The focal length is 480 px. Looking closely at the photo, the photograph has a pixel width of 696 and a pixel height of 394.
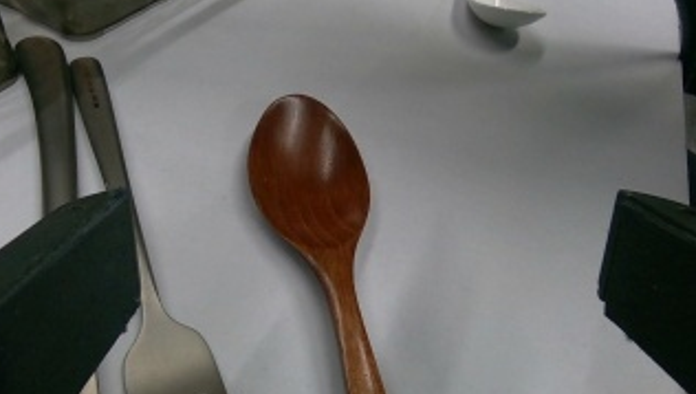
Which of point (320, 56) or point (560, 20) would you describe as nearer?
point (320, 56)

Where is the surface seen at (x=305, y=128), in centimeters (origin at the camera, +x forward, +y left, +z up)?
(17.7, 1.6, 2.6)

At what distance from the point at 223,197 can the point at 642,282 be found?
0.426 ft

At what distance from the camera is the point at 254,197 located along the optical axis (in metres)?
0.160

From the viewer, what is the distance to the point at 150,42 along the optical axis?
0.217 metres

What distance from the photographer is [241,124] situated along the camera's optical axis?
19.3 centimetres

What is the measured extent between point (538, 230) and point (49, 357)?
0.167 m

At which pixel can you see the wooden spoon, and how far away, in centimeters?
(318, 208), 16.0 centimeters

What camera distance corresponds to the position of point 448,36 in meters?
0.271

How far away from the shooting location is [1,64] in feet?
0.578

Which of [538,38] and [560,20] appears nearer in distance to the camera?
[538,38]

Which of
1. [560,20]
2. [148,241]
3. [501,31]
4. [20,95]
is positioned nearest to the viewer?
[148,241]

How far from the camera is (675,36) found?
32.3 centimetres

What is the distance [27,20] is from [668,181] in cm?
30.2

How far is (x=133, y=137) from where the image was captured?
17.8 centimetres

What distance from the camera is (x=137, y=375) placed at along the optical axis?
12.4 centimetres

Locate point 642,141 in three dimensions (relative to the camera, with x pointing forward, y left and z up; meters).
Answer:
(0.237, -0.143, 0.027)

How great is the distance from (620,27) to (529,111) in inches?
5.62
